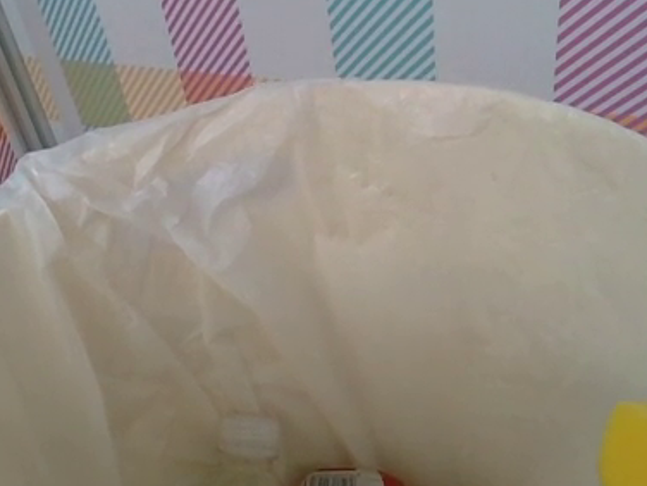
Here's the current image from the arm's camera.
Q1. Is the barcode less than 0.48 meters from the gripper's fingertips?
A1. yes

